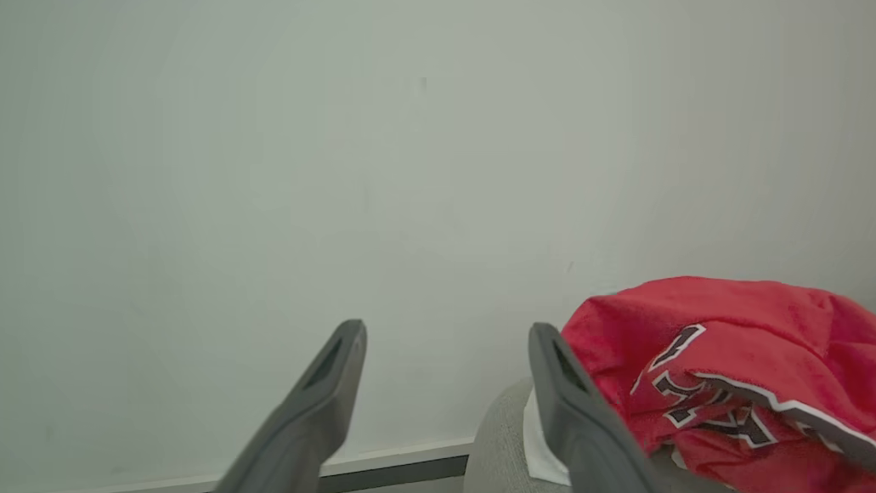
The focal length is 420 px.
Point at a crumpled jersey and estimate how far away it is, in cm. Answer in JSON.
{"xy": [759, 368], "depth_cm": 16.6}
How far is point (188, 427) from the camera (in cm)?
61.3
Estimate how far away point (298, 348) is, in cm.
58.6
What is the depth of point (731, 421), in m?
0.20
